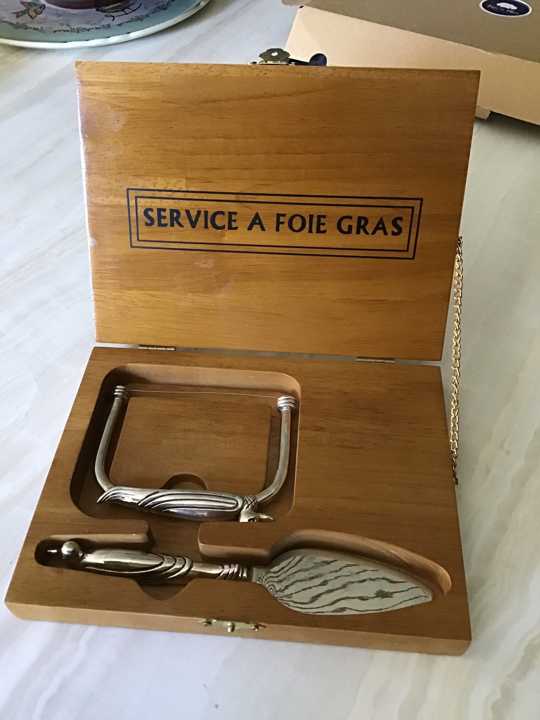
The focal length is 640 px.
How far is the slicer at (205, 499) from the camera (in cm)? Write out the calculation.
Edges: (96, 452), (288, 461)
True size ≈ 11.7 cm
Size in pixels = sqrt((288 - 96)^2 + (461 - 452)^2) = 192 px
Distance = focal length * true size / size in pixels = 640 * 11.7 / 192 = 39.0 cm
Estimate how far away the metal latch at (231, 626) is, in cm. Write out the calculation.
Edges: (199, 622), (264, 627)
True size ≈ 3.2 cm
Size in pixels = sqrt((264 - 199)^2 + (627 - 622)^2) = 65 px
Distance = focal length * true size / size in pixels = 640 * 3.2 / 65 = 31.5 cm
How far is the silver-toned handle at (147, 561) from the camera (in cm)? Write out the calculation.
Edges: (48, 551), (248, 579)
True size ≈ 10.8 cm
Size in pixels = sqrt((248 - 48)^2 + (579 - 551)^2) = 202 px
Distance = focal length * true size / size in pixels = 640 * 10.8 / 202 = 34.2 cm
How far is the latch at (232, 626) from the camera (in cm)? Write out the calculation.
Edges: (199, 622), (264, 628)
True size ≈ 3.3 cm
Size in pixels = sqrt((264 - 199)^2 + (628 - 622)^2) = 65 px
Distance = focal length * true size / size in pixels = 640 * 3.3 / 65 = 32.5 cm
